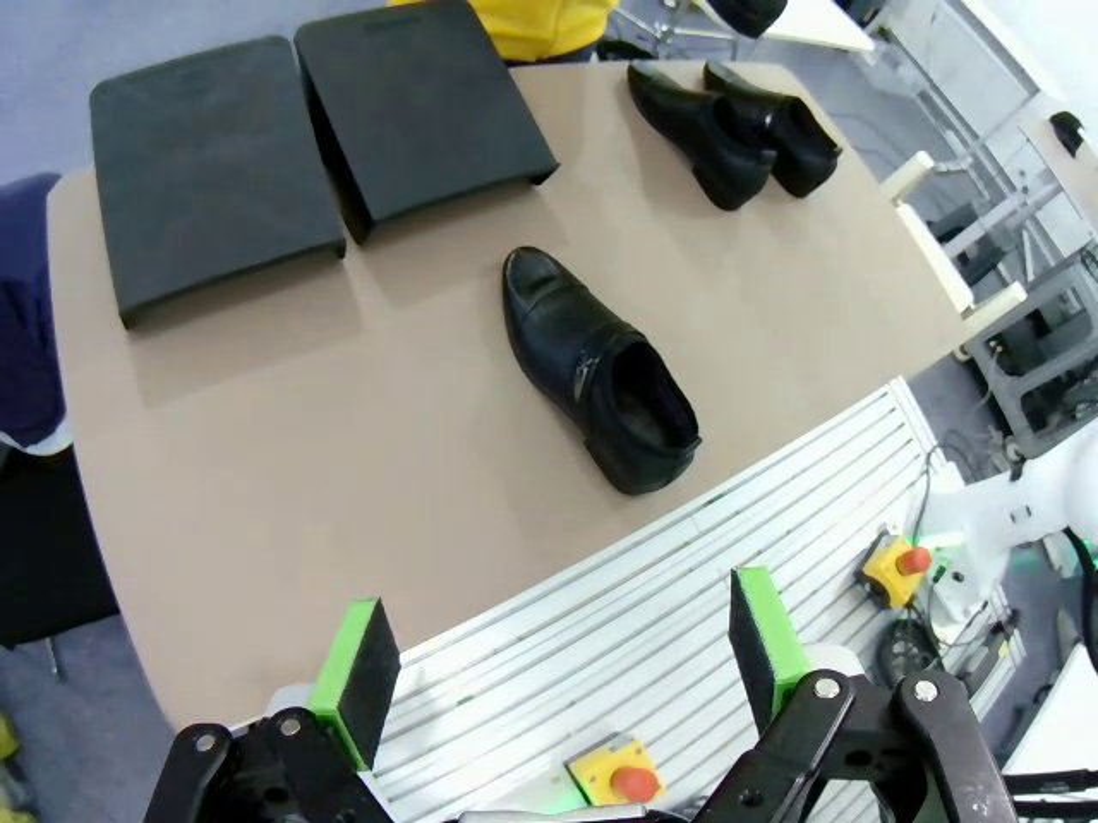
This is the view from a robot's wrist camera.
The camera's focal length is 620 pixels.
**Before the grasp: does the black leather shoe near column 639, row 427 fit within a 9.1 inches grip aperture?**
Yes

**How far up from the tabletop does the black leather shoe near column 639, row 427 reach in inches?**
3.8 inches

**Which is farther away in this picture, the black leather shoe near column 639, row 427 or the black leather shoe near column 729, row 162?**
The black leather shoe near column 729, row 162

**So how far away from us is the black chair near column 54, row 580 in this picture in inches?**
29.5 inches

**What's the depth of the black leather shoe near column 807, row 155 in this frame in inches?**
30.8 inches

